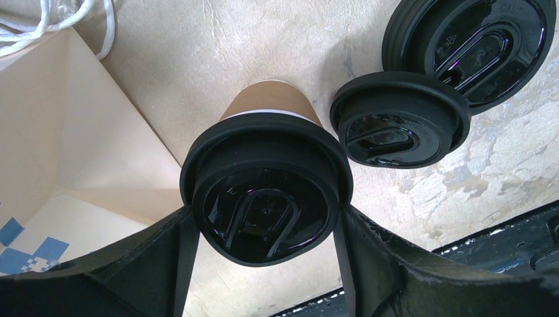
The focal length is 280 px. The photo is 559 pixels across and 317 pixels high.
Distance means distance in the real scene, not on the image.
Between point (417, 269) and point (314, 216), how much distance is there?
74mm

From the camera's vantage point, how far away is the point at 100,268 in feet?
0.22

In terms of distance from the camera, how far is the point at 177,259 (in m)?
0.11

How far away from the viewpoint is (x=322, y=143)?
125mm

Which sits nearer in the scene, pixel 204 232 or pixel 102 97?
pixel 204 232

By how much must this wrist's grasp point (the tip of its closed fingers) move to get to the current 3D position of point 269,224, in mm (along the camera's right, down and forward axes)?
(1, 7, -7)

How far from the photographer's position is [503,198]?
0.892ft

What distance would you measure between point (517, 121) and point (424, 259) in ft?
0.73

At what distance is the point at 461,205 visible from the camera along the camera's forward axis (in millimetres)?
277

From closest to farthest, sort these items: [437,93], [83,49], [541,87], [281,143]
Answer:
1. [281,143]
2. [437,93]
3. [83,49]
4. [541,87]

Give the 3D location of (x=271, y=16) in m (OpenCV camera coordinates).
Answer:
(-0.008, -0.095, 0.185)

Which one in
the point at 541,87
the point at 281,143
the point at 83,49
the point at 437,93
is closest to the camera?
the point at 281,143

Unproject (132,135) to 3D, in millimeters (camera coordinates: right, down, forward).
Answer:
(-115, -19, 214)

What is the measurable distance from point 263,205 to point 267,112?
0.04 meters

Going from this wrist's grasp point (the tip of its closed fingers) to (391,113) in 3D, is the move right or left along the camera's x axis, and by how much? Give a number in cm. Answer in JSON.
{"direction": "right", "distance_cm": 6.9}

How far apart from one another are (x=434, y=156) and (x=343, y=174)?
0.281 feet

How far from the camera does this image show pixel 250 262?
0.14 m

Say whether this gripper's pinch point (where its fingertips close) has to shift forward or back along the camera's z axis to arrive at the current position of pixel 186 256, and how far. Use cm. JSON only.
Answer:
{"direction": "back", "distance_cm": 2.5}

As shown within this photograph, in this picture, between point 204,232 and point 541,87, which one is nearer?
point 204,232

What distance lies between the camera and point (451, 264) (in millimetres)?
73

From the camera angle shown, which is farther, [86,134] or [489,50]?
[86,134]

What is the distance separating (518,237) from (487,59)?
0.23 metres

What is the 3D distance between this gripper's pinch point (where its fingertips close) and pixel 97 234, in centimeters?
11.4

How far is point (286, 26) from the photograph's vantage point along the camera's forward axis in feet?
0.62

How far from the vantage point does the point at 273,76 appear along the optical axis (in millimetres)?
207

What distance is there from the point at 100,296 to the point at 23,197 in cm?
13.4

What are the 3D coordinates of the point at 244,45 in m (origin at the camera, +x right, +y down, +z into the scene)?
(-0.027, -0.080, 0.196)
